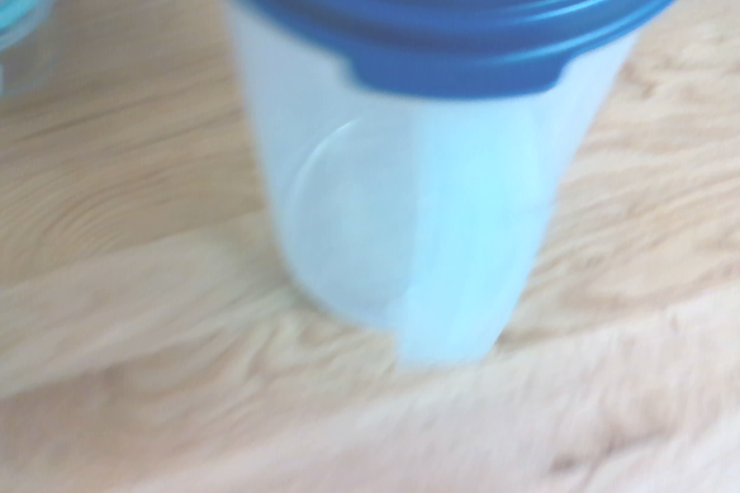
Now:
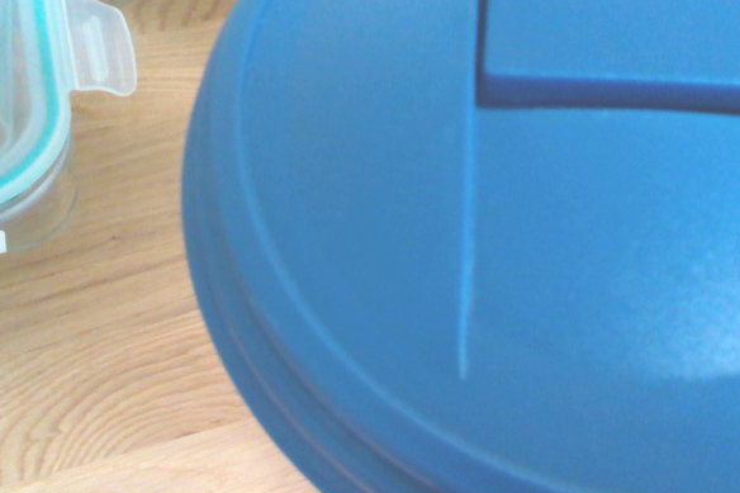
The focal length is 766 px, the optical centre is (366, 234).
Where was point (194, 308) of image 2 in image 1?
[162, 138]
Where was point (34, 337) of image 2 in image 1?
[22, 167]
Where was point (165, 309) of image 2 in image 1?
[135, 142]
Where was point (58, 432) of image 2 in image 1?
[48, 240]
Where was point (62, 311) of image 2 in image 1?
[45, 145]
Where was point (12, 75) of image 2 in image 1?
out of view
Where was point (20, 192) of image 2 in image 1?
[8, 21]
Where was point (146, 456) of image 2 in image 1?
[125, 256]
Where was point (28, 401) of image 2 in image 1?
[19, 216]
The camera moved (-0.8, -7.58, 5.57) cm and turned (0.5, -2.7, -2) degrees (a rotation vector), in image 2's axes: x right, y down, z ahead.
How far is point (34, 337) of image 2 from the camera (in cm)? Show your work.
Match in image 1: (22, 167)
Lens distortion: small
Corrected for the turn = (22, 167) rotated by (-0.5, 2.7, 2) degrees = (67, 164)
Shift in y = 164 - 337 = -173 px
Pixels from centre = 164 - 234 = -70 px
Depth = (focal length * move down - pixels from centre * move ahead) / shift = (766 * (-7.58) - (-70) * 5.57) / (-173) = (-5806.28 - (-389.9)) / (-173) = -5416.38 / (-173) = 31.3 cm
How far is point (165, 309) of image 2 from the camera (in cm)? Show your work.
Match in image 1: (135, 142)
Lens distortion: small
Corrected for the turn = (135, 142) rotated by (-0.5, 2.7, 2) degrees = (177, 143)
Shift in y = 143 - 309 = -166 px
Pixels from centre = 143 - 234 = -91 px
Depth = (focal length * move down - pixels from centre * move ahead) / shift = (766 * (-7.58) - (-91) * 5.57) / (-166) = (-5806.28 - (-506.87)) / (-166) = -5299.41 / (-166) = 31.9 cm
